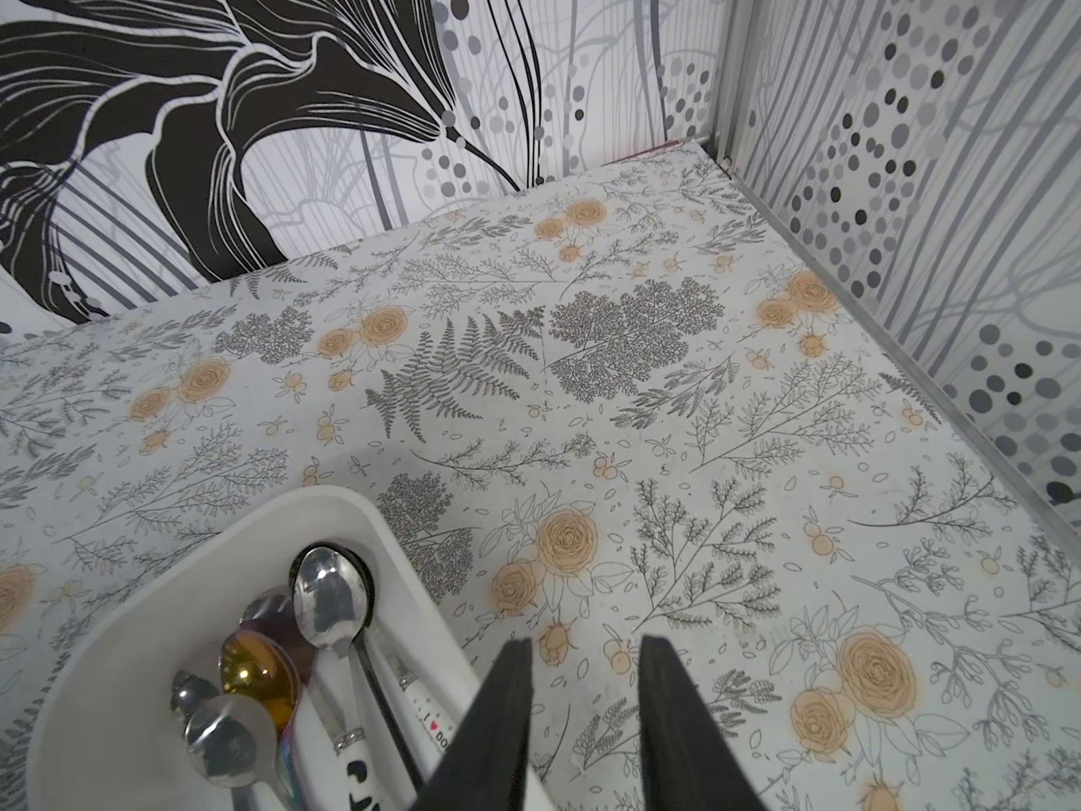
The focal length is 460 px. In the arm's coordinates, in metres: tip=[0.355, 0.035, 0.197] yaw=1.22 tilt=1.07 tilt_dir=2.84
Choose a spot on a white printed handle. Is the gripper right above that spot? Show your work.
White printed handle: at (434, 721)
Spot straight below the gripper: (615, 711)
Offset right in the image: about -0.094 m
Offset up in the image: about -0.005 m
Image right, in the arm's axes = (cos(yaw), sin(yaw)) = (cos(1.22), sin(1.22)) = (0.344, 0.939)
Image up, in the arm's axes = (-sin(yaw), cos(yaw)) = (-0.939, 0.344)
Move = offset right * image right + offset up * image up = -0.094 * (0.344, 0.939) + (-0.005) * (-0.939, 0.344) = (-0.028, -0.090) m
New position = tip + move = (0.355, 0.035) + (-0.028, -0.090) = (0.327, -0.055) m
Distance to move = sqrt((-0.028)^2 + (-0.090)^2) = 0.094 m
Lined up (within 0.02 m)? 0.094 >= 0.02, so no
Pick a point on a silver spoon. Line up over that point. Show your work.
Silver spoon: at (230, 730)
Spot straight below the gripper: (615, 711)
Offset right in the image: about -0.192 m
Offset up in the image: about -0.011 m
Image right, in the arm's axes = (cos(yaw), sin(yaw)) = (cos(1.22), sin(1.22)) = (0.344, 0.939)
Image up, in the arm's axes = (-sin(yaw), cos(yaw)) = (-0.939, 0.344)
Move = offset right * image right + offset up * image up = -0.192 * (0.344, 0.939) + (-0.011) * (-0.939, 0.344) = (-0.056, -0.184) m
New position = tip + move = (0.355, 0.035) + (-0.056, -0.184) = (0.299, -0.149) m
Distance to move = sqrt((-0.056)^2 + (-0.184)^2) = 0.192 m
Lined up before moving (within 0.02 m)? 0.192 >= 0.02, so no
